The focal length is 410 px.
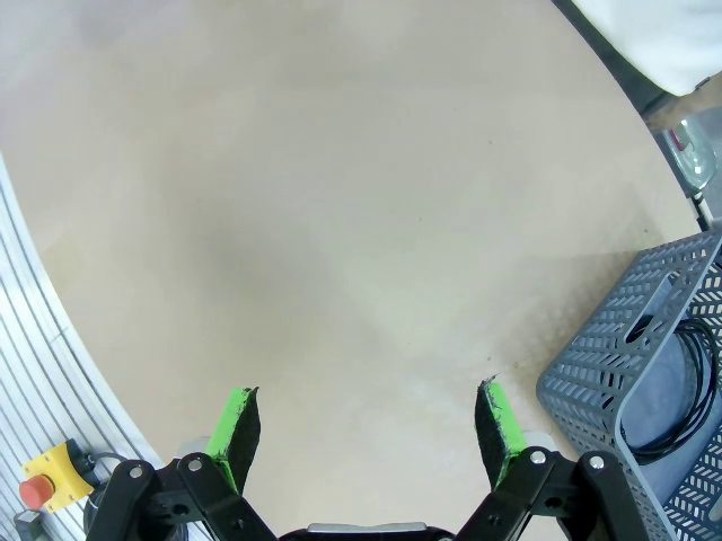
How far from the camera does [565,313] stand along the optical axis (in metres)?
0.334

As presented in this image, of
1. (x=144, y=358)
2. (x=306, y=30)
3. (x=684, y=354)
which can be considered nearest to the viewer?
(x=144, y=358)

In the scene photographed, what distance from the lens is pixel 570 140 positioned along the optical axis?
1.129 ft

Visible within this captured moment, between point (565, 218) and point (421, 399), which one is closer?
point (421, 399)

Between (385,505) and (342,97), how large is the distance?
350mm

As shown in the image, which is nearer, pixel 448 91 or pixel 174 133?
pixel 174 133

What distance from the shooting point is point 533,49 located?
346 mm

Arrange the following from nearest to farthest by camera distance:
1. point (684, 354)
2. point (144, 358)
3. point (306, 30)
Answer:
point (144, 358)
point (306, 30)
point (684, 354)

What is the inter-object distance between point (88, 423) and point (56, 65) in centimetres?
42.3

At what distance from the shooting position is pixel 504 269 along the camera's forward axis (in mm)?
330

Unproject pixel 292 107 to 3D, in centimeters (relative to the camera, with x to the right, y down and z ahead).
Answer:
(-5.8, -14.3, 31.8)

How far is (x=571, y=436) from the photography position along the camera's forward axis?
0.995ft

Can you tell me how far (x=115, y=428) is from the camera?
41.4 centimetres

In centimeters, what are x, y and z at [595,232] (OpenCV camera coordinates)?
(22.3, -4.3, 34.2)

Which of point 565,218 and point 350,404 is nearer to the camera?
point 350,404

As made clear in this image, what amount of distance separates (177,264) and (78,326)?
111 mm

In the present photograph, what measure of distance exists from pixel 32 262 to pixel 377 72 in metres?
0.485

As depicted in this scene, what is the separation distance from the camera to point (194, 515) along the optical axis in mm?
82

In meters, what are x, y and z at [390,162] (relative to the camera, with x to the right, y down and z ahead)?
(0.024, -0.095, 0.324)

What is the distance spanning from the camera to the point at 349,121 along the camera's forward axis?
12.70 inches

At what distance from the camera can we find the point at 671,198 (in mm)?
358

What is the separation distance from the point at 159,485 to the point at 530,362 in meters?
0.317

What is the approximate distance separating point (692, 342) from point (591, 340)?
0.187 metres
